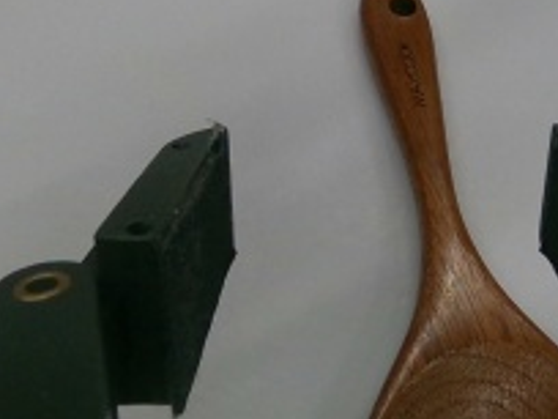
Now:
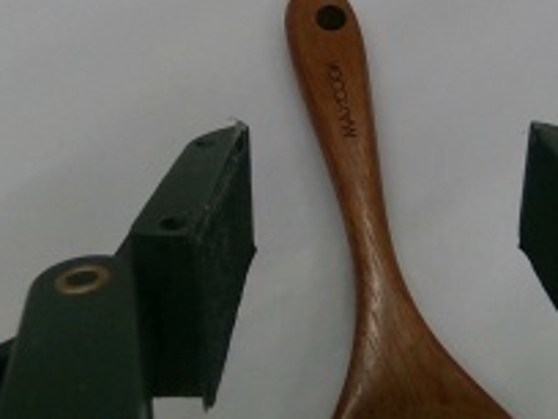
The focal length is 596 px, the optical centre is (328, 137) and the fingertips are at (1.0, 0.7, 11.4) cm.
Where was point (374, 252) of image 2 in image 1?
[441, 205]
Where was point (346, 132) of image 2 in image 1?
[416, 102]
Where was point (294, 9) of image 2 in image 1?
out of view
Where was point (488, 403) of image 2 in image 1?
[547, 344]
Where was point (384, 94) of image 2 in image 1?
[448, 78]
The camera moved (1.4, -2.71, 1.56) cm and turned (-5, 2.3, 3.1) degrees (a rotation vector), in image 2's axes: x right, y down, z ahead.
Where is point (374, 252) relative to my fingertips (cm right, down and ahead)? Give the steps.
Match in image 1: (441, 205)
Lens distortion: small
Without the rotation = (441, 205) rotated by (5, -2.3, -3.1) degrees = (418, 147)
Shift in y = 147 - 252 = -105 px
Pixels from centre = 147 - 137 = 10 px
Depth = (focal length * move down - pixels from centre * move ahead) / shift = (596 * (-2.71) - 10 * 1.56) / (-105) = (-1615.16 - 15.6) / (-105) = -1630.76 / (-105) = 15.5 cm
Right of the camera = (x - centre x) * depth / focal length = (374 - 328) * 15.5 / 596 = 1.2 cm
Down from the camera = (y - centre y) * depth / focal length = (252 - 137) * 15.5 / 596 = 3.0 cm
From the fingertips = (right, down, depth) - fingertips = (1.2, 3.0, 15.5) - (1.0, 0.7, 11.4) = (0.2, 2.3, 4.1) cm
Would closing now pinch that exact spot? no
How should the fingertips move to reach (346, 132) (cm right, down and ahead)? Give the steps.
Match in image 1: (416, 102)
Lens distortion: small
Without the rotation = (416, 102) rotated by (5, -2.3, -3.1) degrees = (389, 46)
Shift in y = 46 - 132 = -86 px
Pixels from centre = 46 - 137 = -91 px
Depth = (focal length * move down - pixels from centre * move ahead) / shift = (596 * (-2.71) - (-91) * 1.56) / (-86) = (-1615.16 - (-141.96)) / (-86) = -1473.2 / (-86) = 17.1 cm
Right of the camera = (x - centre x) * depth / focal length = (346 - 328) * 17.1 / 596 = 0.5 cm
Down from the camera = (y - centre y) * depth / focal length = (132 - 137) * 17.1 / 596 = -0.1 cm
From the fingertips = (right, down, depth) - fingertips = (0.5, -0.1, 17.1) - (1.0, 0.7, 11.4) = (-0.5, -0.8, 5.7) cm
Would closing now pinch that exact spot? no
